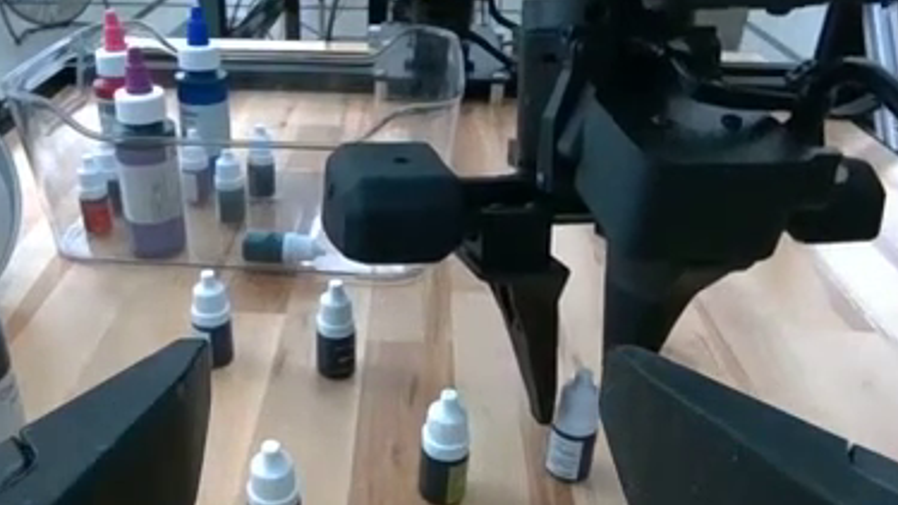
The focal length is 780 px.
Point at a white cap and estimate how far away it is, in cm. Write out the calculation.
Position in the image: (444, 436)
Opposite edges: (445, 391), (445, 460)
Size in the image = 460 - 391 = 69 px
Actual size ~ 2.6 cm
Depth = focal length * actual size / size in the image = 780 * 2.6 / 69 = 29.4 cm
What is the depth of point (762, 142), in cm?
19.9
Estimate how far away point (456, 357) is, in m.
0.380
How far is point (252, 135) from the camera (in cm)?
63.4
